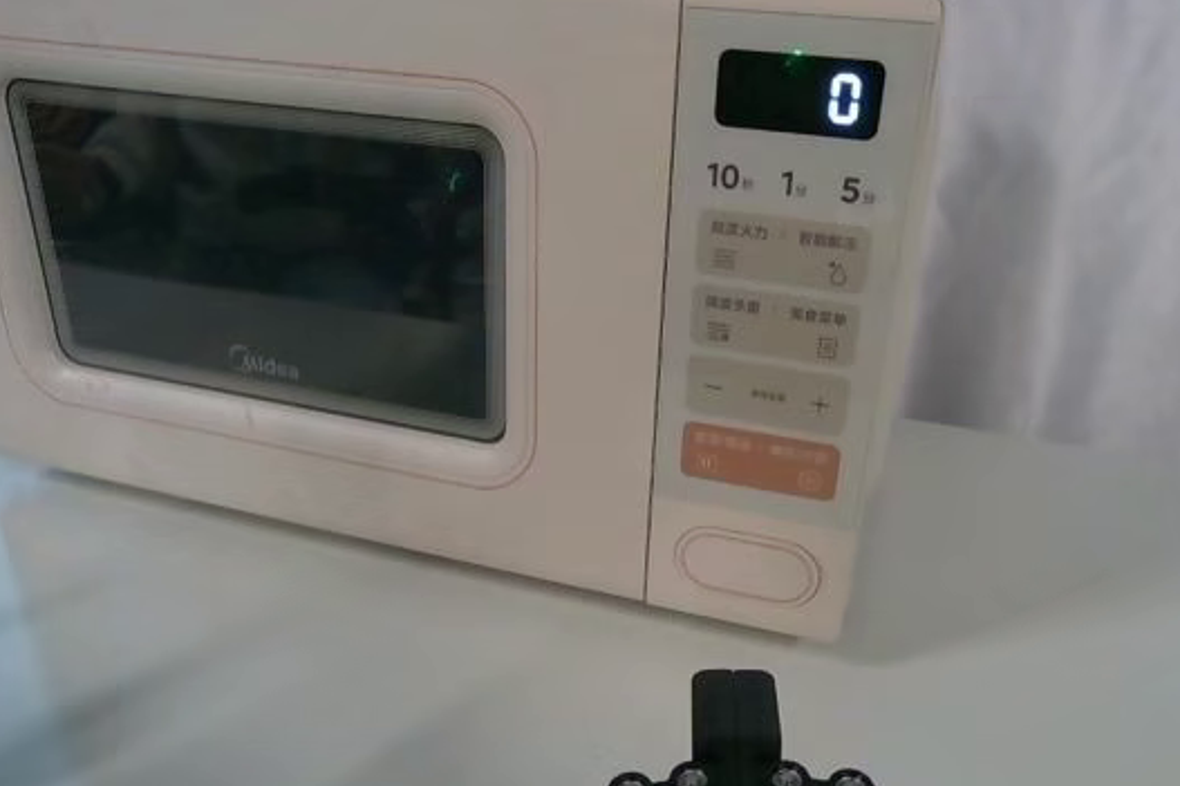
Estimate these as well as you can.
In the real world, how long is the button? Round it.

6cm

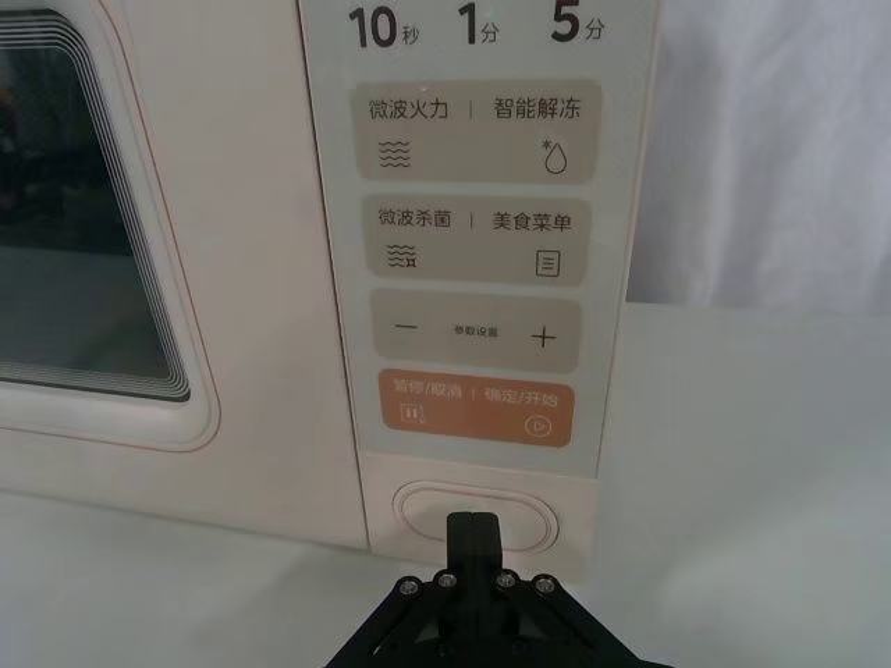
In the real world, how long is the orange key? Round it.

6cm

